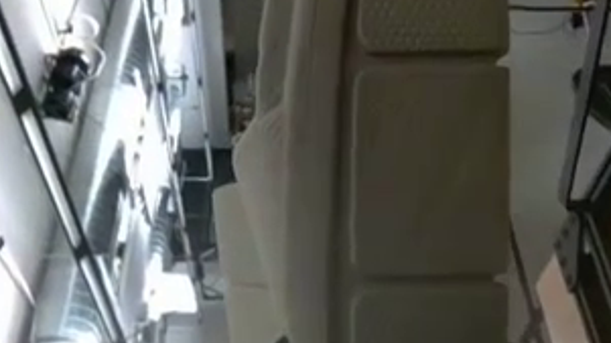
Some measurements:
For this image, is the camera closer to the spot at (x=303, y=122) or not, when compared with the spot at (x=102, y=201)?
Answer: yes
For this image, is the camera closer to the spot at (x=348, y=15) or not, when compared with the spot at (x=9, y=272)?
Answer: yes
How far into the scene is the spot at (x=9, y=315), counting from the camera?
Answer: 4.50 m
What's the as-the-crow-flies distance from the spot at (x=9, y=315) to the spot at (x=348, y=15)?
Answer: 4.98 m
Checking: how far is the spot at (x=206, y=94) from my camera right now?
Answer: 4.73 m
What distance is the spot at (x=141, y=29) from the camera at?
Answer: 4.77 m
